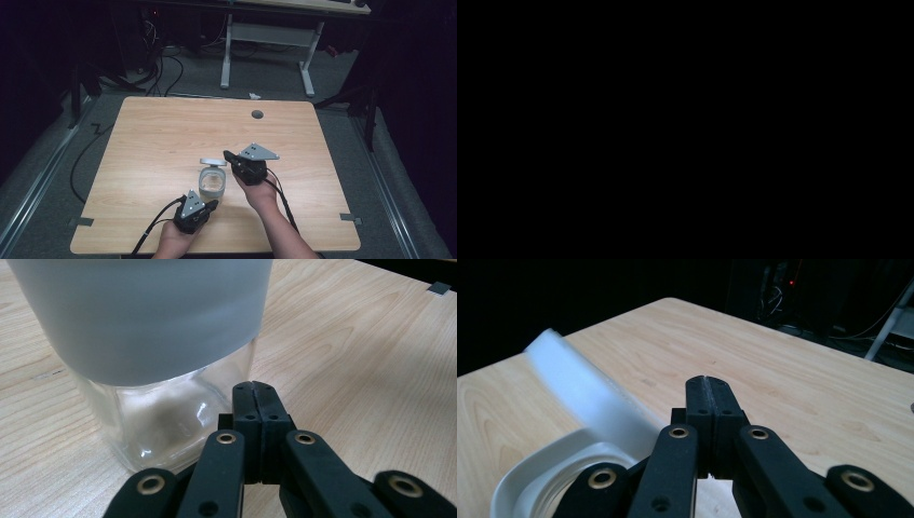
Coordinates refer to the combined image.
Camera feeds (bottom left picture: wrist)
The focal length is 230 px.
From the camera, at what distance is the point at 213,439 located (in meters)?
0.073

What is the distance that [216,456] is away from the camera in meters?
0.065

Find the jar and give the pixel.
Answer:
[162,351]

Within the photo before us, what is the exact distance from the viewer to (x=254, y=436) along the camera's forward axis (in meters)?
0.083

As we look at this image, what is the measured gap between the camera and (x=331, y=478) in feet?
0.187

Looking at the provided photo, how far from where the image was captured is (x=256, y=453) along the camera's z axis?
83 mm

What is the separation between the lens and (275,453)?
8.3 centimetres

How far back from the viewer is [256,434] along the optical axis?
82mm

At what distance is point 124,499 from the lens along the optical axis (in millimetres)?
52
